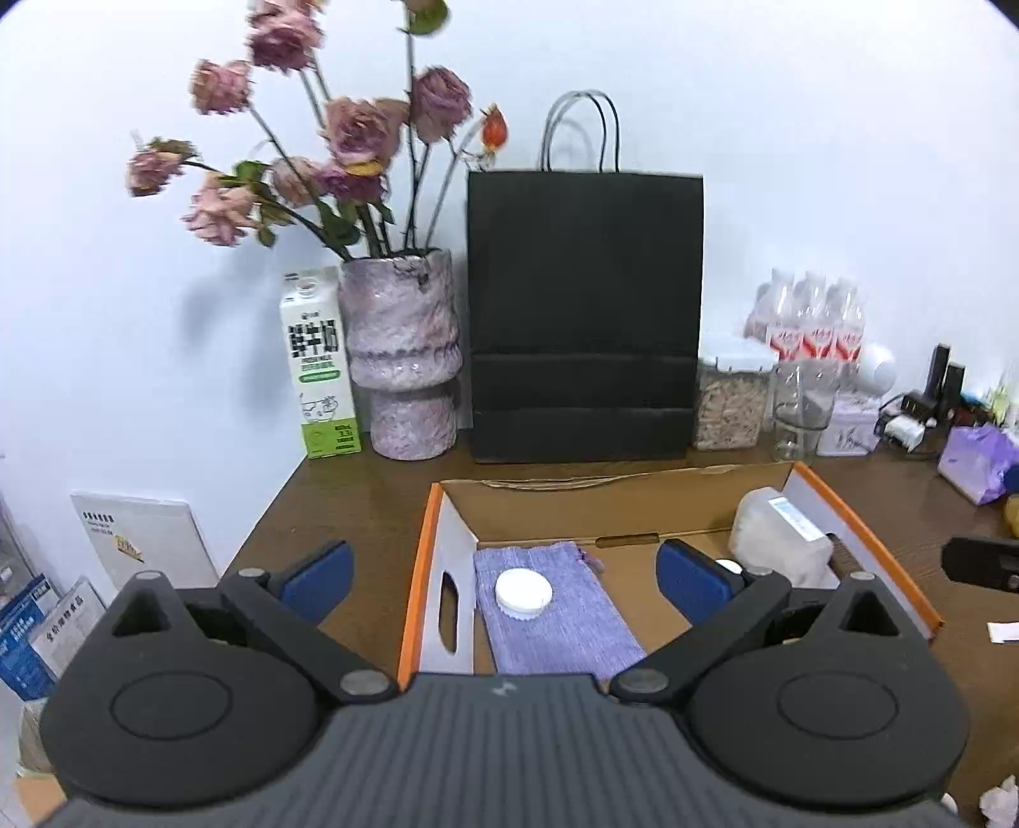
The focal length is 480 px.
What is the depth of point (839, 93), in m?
0.437
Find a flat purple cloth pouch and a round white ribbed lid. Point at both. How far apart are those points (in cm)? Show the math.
Flat purple cloth pouch: at (574, 625), depth ≈ 32.0 cm
Round white ribbed lid: at (524, 593), depth ≈ 33.4 cm
Difference in the image plane ≈ 4.1 cm
Depth difference = 33.4 - 32.0 = 1.4 cm
Straight-line distance = √(difference in the image plane² + depth difference²) = √(4.1² + 1.4²) = 4.3 cm
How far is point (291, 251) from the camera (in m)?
0.575
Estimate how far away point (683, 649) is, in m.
0.067
